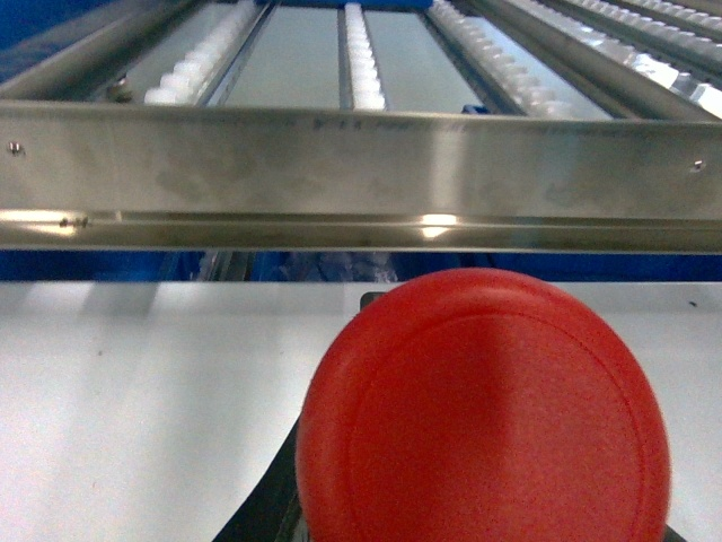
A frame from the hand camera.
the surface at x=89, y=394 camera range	33 cm
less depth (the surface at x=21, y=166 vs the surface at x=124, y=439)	The surface at x=21, y=166
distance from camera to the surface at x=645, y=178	29 cm
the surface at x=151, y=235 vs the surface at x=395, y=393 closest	The surface at x=395, y=393
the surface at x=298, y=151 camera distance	26 cm
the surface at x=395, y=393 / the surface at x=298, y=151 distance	22 cm
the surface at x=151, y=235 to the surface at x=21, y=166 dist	7 cm
